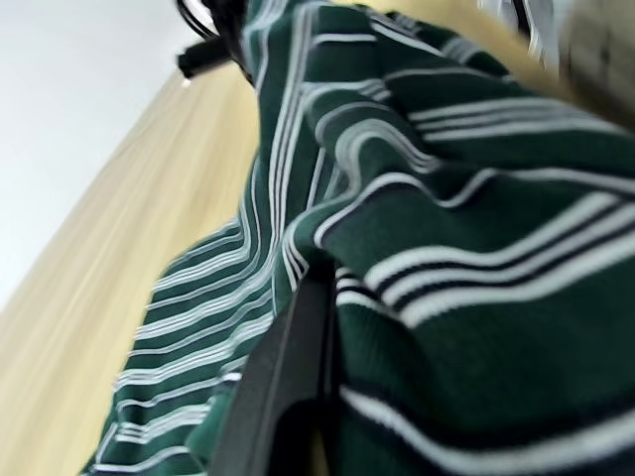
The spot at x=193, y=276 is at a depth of 9.3 inches.
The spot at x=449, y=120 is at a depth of 3.6 inches.
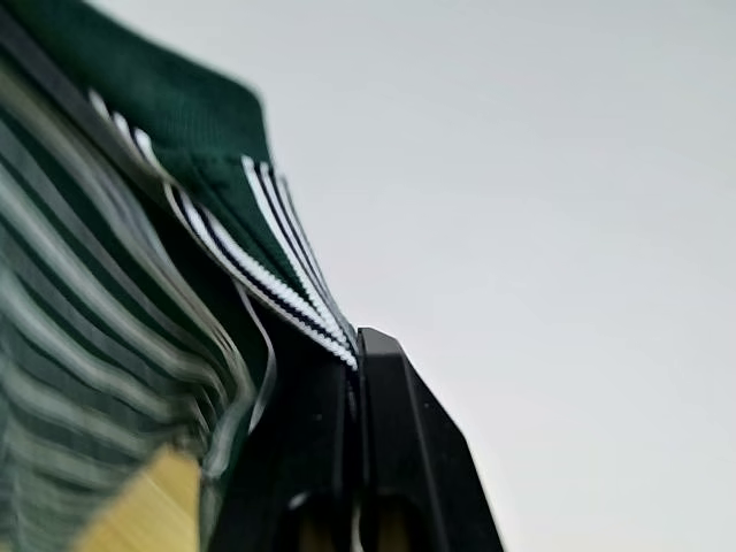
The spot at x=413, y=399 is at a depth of 2.5 inches.
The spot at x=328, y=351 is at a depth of 2.8 inches.
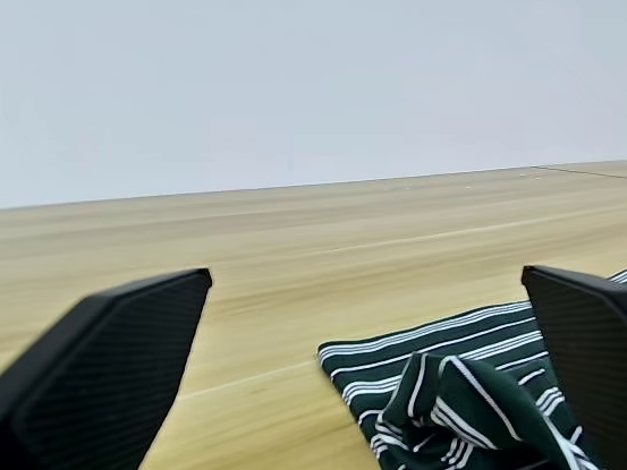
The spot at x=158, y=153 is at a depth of 24.5 inches.
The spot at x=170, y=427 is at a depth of 7.1 inches.
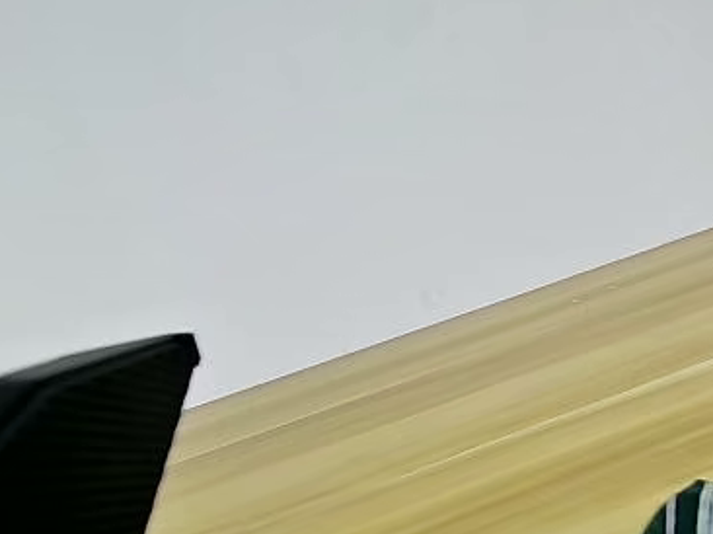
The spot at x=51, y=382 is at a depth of 2.6 inches.
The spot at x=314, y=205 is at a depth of 25.5 inches.
